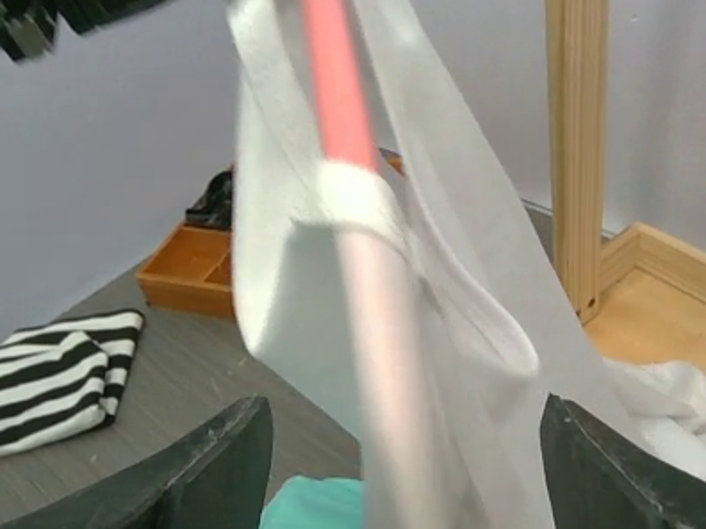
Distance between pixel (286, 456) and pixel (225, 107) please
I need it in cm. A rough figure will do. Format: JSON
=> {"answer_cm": 53}
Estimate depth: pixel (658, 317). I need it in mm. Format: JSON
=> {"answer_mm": 655}
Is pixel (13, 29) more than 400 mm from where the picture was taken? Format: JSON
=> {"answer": false}
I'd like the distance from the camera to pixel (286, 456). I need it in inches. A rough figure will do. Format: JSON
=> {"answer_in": 25}
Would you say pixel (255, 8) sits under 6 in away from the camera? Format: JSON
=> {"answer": false}
